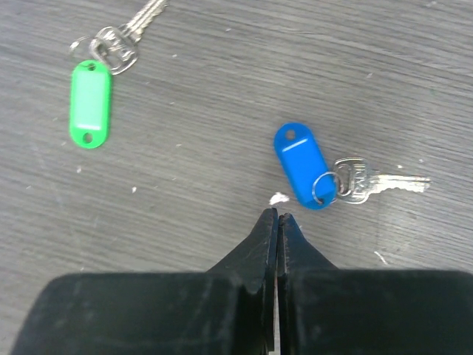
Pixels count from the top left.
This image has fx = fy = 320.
Q1. After rotating the image a quarter turn to the right, would the green-headed key @ (91, 78) sit below or above the blue-tagged key @ (310, 179)?
1) above
2) below
A1. 1)

Q2. For the green-headed key @ (91, 78) to have a larger x coordinate than the blue-tagged key @ (310, 179), which way must the x-axis increase across the image: right or left?
1) right
2) left
A2. 2)

